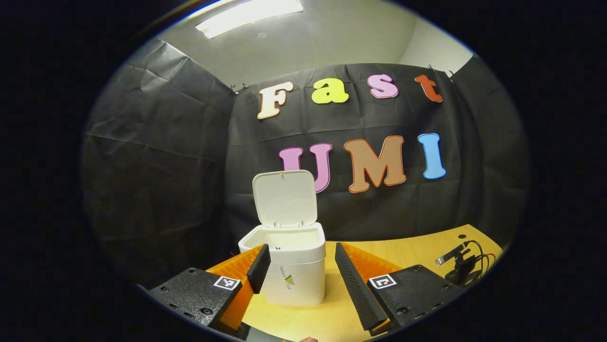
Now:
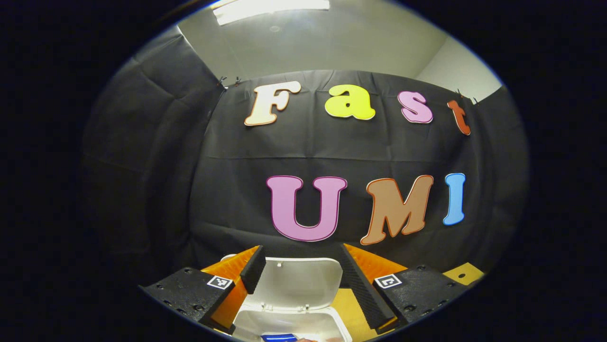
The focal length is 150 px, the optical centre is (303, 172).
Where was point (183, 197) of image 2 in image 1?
[218, 175]
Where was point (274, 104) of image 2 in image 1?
[276, 101]
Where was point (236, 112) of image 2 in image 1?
[249, 110]
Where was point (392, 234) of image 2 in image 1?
[376, 184]
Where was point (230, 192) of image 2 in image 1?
[254, 166]
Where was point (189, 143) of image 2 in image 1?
[218, 136]
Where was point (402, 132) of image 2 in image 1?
[372, 106]
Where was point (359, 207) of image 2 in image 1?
[345, 164]
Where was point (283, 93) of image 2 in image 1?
[281, 92]
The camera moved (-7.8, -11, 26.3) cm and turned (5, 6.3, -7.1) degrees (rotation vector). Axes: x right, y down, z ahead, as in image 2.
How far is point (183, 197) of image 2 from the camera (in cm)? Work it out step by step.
Match in image 1: (218, 175)
Lens distortion: too large to triangulate
Depth by eye ≈ 53.7 cm
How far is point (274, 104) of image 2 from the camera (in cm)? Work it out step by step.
Match in image 1: (276, 101)
Lens distortion: too large to triangulate
Depth by eye ≈ 66.4 cm
